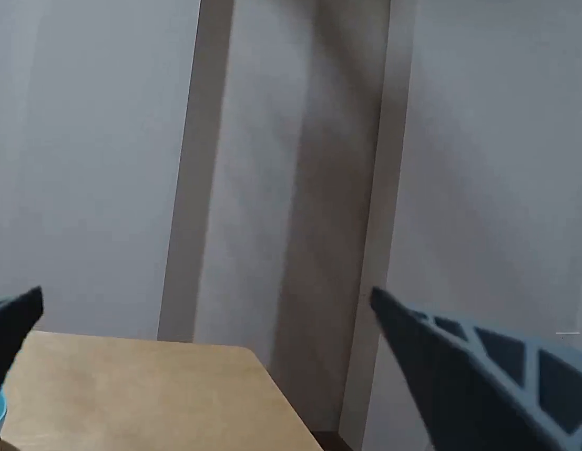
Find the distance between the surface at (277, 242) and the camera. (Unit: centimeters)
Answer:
193.6 cm
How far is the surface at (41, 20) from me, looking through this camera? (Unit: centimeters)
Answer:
136.8 cm
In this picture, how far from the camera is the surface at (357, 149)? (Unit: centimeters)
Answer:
201.5 cm
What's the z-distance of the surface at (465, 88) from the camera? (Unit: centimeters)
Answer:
194.5 cm
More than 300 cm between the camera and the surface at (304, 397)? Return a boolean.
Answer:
false
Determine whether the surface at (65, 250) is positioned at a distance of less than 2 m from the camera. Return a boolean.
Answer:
true
